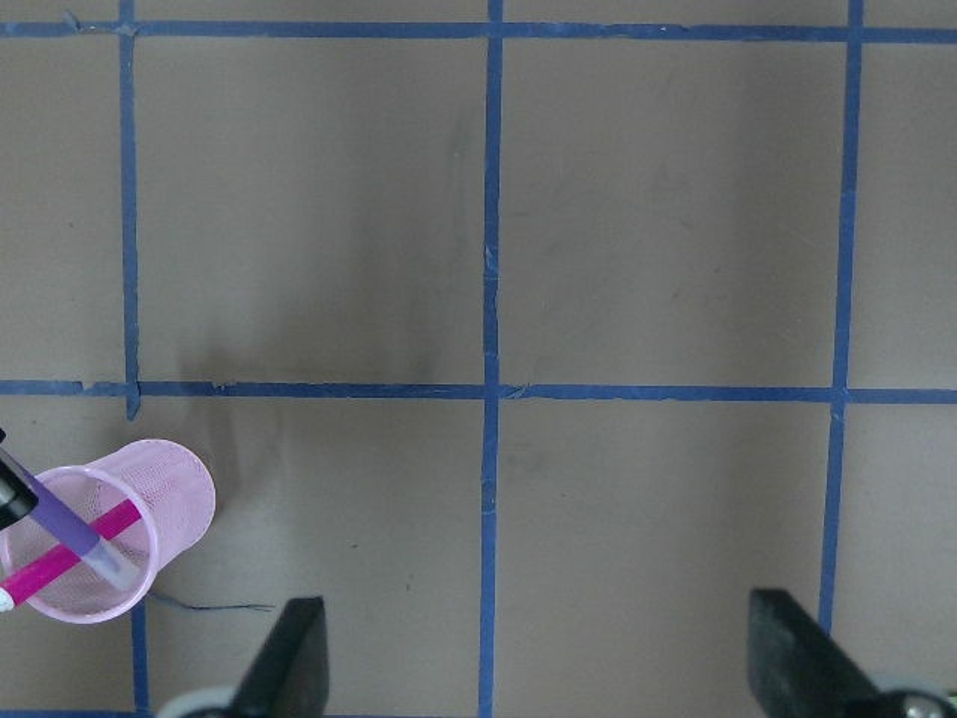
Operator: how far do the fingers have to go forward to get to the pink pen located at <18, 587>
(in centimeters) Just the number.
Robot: 19.5
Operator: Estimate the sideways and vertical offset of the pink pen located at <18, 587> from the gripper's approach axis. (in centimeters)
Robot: left 25.6 / down 8.5
